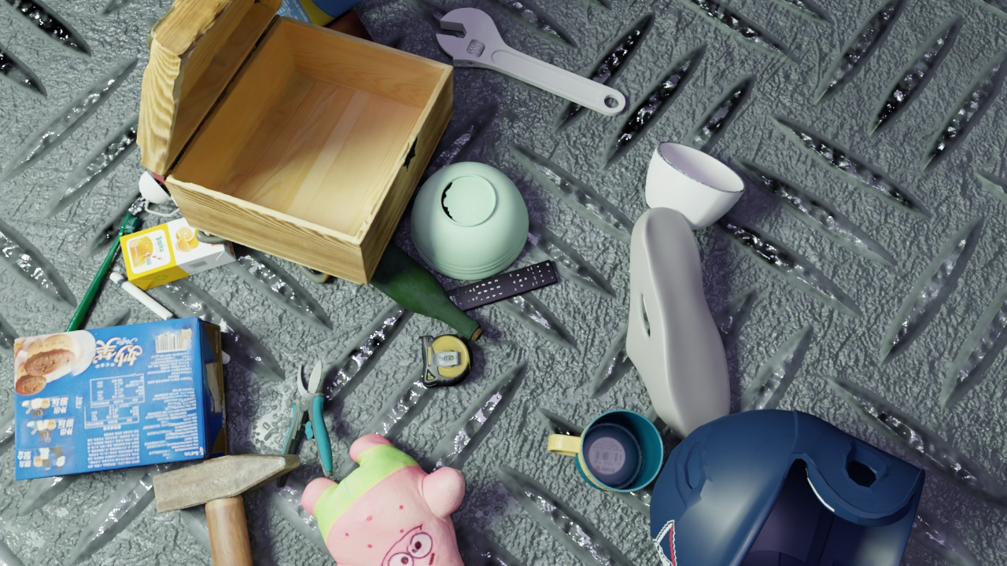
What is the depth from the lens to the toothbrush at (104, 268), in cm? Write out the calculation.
Edge pixels: (136, 215), (74, 330)
Real size parallel to the image plane ≈ 15.9 cm
Apparent size = √((136 - 74)² + (330 - 215)²) = 131 px
Focal length ≈ 720 px
Distance from the camera = focal length · real size / apparent size = 720 · 15.9 / 131 = 87.4 cm
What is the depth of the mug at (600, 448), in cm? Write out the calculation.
Edge pixels: (547, 449), (663, 449)
Real size parallel to the image plane ≈ 12.5 cm
Apparent size = 663 - 547 = 116 px
Distance from the camera = focal length · real size / apparent size = 720 · 12.5 / 116 = 77.6 cm
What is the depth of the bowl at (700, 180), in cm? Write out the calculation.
Edge pixels: (649, 160), (736, 202)
Real size parallel to the image plane ≈ 11.5 cm
Apparent size = √((736 - 649)² + (202 - 160)²) = 97 px
Distance from the camera = focal length · real size / apparent size = 720 · 11.5 / 97 = 85.4 cm
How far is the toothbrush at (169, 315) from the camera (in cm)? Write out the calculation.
Edge pixels: (111, 272), (228, 362)
Real size parallel to the image plane ≈ 17.8 cm
Apparent size = √((228 - 111)² + (362 - 272)²) = 148 px
Distance from the camera = focal length · real size / apparent size = 720 · 17.8 / 148 = 86.6 cm
